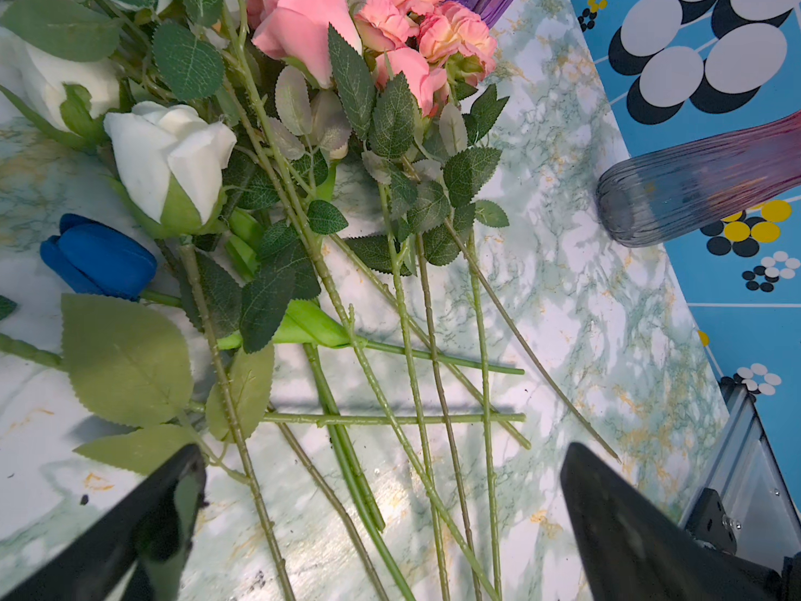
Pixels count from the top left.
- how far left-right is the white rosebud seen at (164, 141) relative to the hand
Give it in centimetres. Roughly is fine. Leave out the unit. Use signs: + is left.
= 10
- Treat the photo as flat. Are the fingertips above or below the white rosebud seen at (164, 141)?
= below
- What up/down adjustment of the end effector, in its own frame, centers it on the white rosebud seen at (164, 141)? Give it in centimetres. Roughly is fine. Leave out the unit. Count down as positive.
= -6
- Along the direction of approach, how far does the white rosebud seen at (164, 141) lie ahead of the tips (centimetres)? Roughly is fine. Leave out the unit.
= 11
